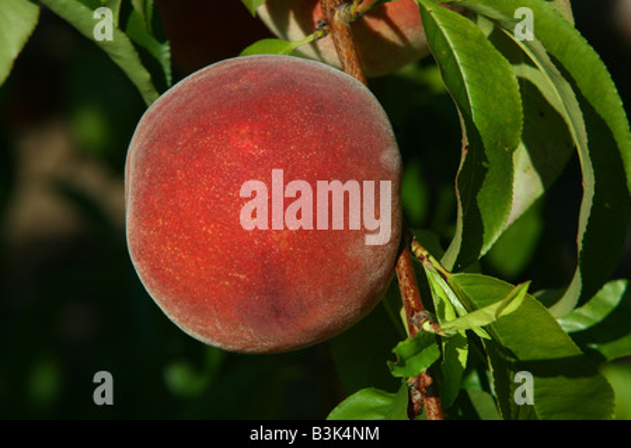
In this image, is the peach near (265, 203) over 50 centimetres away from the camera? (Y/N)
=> N
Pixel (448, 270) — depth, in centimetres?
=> roughly 31 centimetres
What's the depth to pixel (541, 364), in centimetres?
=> roughly 31 centimetres
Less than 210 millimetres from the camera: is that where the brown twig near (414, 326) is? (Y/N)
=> N
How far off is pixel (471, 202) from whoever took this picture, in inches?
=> roughly 12 inches
